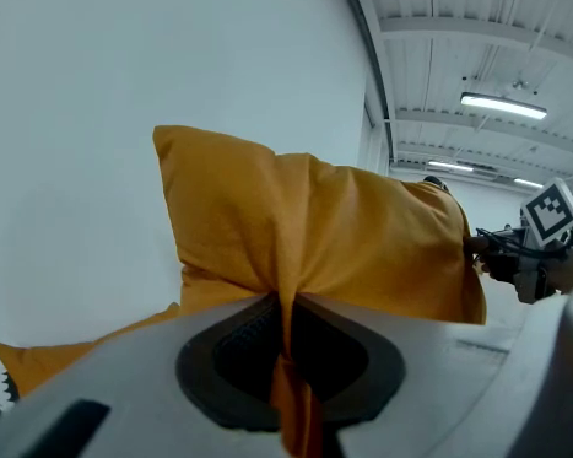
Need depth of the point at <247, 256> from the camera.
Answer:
The depth is 11.1cm.
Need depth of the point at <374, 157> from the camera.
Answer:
The depth is 269.6cm.
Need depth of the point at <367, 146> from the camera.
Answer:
The depth is 259.8cm.
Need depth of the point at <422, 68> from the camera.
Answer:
The depth is 140.7cm.
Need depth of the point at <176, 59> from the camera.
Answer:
The depth is 24.3cm.
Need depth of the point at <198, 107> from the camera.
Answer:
The depth is 32.6cm.
